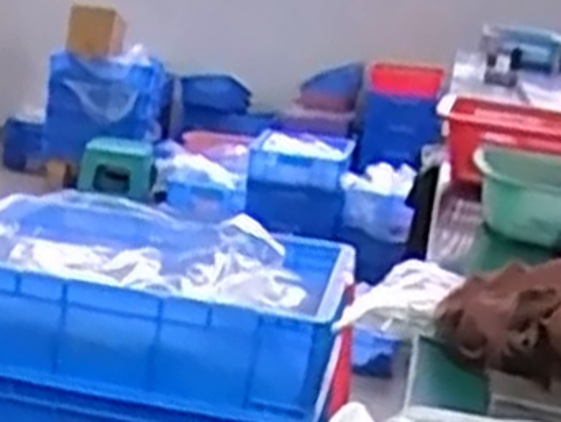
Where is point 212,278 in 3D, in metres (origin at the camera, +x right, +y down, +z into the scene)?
(-0.069, 0.068, 1.226)

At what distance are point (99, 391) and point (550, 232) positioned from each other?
20.29 inches

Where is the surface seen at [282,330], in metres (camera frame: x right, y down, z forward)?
(0.002, 0.108, 1.091)

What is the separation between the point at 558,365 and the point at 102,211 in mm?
651

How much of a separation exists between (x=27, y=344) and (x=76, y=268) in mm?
118

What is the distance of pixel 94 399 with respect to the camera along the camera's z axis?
113.4cm

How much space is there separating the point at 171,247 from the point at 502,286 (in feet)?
1.627

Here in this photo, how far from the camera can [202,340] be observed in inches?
43.58

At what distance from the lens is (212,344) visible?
1.101 meters

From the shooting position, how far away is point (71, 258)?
1236 millimetres

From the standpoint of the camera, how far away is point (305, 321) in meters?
1.075

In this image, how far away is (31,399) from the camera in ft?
3.750

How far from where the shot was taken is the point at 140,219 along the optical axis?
135.9 cm

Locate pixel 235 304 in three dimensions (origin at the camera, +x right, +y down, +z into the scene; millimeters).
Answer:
(-42, 87, 1118)

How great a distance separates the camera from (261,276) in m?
1.187

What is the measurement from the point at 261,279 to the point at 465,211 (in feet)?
1.388

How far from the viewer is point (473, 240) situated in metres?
1.510
